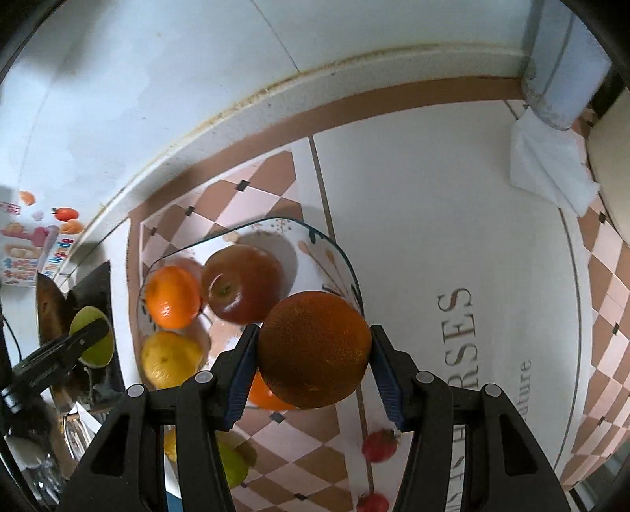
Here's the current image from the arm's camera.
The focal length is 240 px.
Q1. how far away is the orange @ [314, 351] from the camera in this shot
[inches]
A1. 3.5 inches

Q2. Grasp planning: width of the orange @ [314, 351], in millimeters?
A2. 48 millimeters

